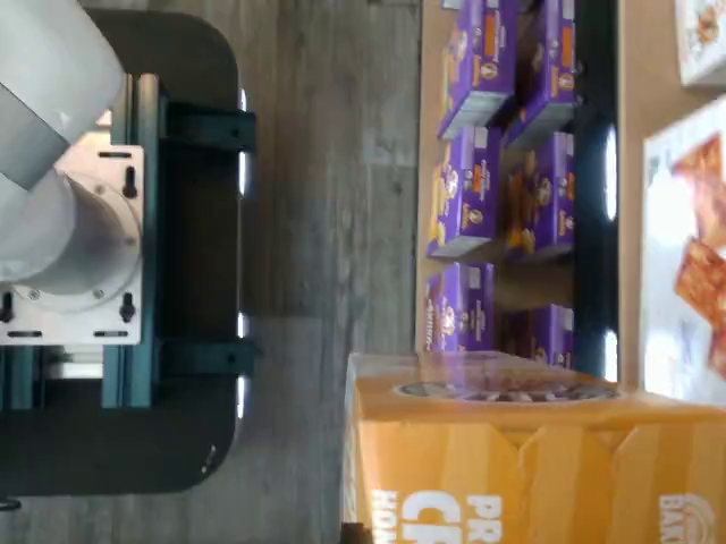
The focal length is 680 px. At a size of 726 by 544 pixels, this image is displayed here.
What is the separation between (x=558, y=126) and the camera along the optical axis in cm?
93.6

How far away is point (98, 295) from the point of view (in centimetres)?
63.4

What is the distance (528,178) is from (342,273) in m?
0.323

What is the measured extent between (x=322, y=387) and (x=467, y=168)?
0.424m

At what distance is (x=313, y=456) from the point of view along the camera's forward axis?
1047mm

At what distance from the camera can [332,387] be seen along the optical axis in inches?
41.77

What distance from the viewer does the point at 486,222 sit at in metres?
0.828

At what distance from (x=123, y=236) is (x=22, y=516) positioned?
58.4cm

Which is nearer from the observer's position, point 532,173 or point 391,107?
point 532,173

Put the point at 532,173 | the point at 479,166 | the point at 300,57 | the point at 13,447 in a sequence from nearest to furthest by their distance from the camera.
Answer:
the point at 13,447, the point at 479,166, the point at 532,173, the point at 300,57

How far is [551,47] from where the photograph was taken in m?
0.859

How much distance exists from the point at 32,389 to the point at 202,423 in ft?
0.536

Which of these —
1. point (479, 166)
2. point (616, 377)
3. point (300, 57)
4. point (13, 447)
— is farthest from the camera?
point (300, 57)

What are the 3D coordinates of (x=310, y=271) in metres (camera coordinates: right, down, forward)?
(-0.099, -0.020, 1.075)

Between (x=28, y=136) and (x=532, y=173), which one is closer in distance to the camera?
(x=28, y=136)

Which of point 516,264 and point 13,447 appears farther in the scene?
point 516,264

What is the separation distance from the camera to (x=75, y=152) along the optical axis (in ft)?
2.141

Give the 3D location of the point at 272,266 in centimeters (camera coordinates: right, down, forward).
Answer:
(-15.7, -2.7, 106.9)

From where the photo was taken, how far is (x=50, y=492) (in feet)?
2.251

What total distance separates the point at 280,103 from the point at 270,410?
48.5 centimetres

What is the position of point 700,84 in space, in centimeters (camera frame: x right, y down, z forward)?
(17.5, -10.7, 36.8)

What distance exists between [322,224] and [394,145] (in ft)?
0.577

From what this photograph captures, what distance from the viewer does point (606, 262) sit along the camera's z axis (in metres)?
0.387
